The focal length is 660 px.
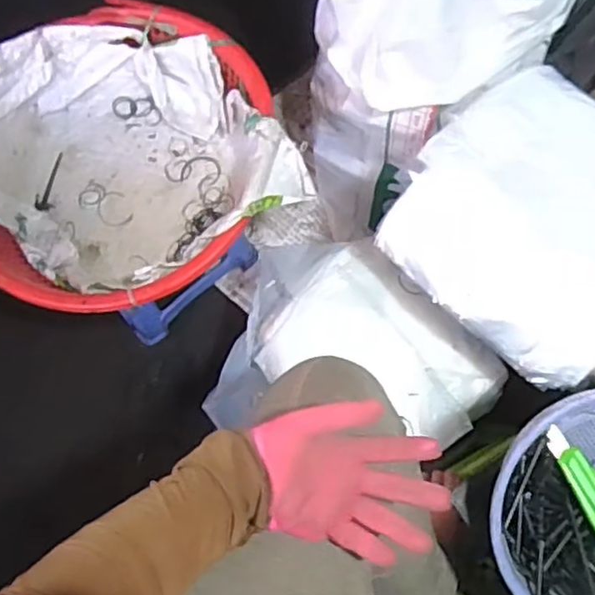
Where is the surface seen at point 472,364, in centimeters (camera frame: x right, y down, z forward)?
(23.4, 9.2, 89.6)

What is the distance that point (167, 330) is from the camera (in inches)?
48.55

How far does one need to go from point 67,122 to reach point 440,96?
0.606 m

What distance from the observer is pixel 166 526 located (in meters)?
0.437

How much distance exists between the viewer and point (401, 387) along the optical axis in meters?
0.921

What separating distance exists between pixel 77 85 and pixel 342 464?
83.4 cm

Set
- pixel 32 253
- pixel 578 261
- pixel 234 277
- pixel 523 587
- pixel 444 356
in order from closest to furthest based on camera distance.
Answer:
pixel 523 587 → pixel 578 261 → pixel 444 356 → pixel 32 253 → pixel 234 277

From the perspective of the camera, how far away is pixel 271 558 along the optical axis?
1.656 ft

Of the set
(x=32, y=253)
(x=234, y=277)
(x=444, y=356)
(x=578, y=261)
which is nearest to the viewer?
(x=578, y=261)

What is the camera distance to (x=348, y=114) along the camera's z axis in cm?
101.5

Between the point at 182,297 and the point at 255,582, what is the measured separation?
77.1 cm

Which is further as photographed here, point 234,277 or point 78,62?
point 234,277

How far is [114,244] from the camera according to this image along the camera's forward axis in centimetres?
105.2

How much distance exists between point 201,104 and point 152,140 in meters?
0.103

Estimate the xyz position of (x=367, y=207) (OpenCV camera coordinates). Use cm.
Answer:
(12.2, -16.1, 118.9)

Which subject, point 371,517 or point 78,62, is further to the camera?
point 78,62

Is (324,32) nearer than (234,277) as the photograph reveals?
Yes

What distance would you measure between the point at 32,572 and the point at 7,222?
738 mm

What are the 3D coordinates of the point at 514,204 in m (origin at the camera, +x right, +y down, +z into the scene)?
(0.249, -0.106, 0.769)

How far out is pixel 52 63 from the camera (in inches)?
40.35

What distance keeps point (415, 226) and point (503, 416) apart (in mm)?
318

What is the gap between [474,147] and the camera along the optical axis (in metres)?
0.794

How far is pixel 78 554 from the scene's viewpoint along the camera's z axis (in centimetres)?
40.1
